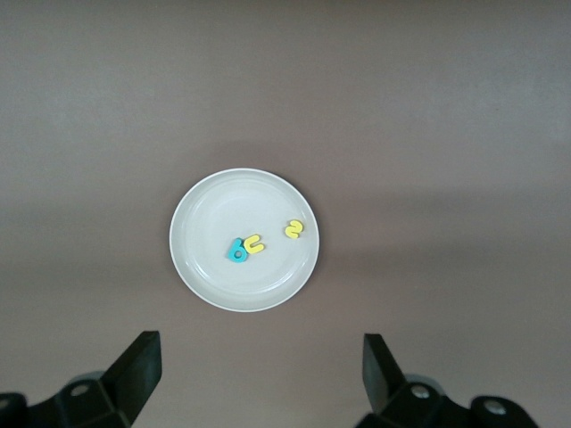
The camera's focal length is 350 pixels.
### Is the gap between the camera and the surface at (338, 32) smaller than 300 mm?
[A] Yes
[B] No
B

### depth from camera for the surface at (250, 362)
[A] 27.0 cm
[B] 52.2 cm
B

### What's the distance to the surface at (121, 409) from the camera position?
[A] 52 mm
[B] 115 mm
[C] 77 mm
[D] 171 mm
B

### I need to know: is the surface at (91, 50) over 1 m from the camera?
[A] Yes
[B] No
B

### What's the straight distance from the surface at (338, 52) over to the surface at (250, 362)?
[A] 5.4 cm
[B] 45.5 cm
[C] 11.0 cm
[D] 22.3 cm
B

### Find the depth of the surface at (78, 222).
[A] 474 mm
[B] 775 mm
A

